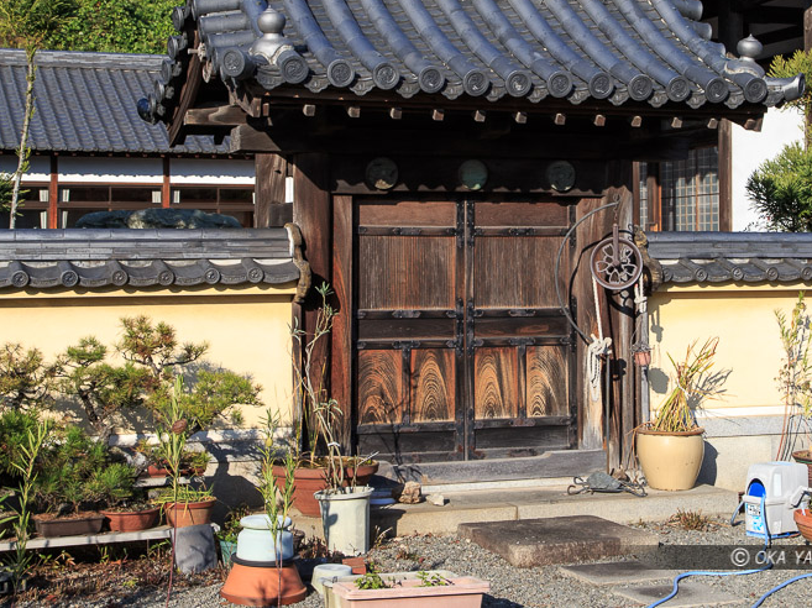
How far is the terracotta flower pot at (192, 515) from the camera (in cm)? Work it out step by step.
Endpoints: (163, 507), (214, 503)
Physical span ≈ 31.8 cm
Span in pixels = √((214 - 163)² + (507 - 503)²) = 51 px
Focal length ≈ 1190 px
Depth = focal length × physical span / span in pixels = 1190 × 31.8 / 51 = 742.0 cm
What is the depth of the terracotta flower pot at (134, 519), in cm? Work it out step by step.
Endpoints: (106, 518), (160, 513)
Physical span ≈ 33.5 cm
Span in pixels = √((160 - 106)² + (518 - 513)²) = 54 px
Depth = focal length × physical span / span in pixels = 1190 × 33.5 / 54 = 738.2 cm
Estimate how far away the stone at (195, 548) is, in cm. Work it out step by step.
Endpoints: (195, 524), (195, 573)
Physical span ≈ 29.7 cm
Span in pixels = 573 - 524 = 49 px
Depth = focal length × physical span / span in pixels = 1190 × 29.7 / 49 = 721.3 cm
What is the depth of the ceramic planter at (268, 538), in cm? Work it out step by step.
Endpoints: (237, 538), (293, 538)
Physical span ≈ 31.9 cm
Span in pixels = 293 - 237 = 56 px
Depth = focal length × physical span / span in pixels = 1190 × 31.9 / 56 = 677.9 cm
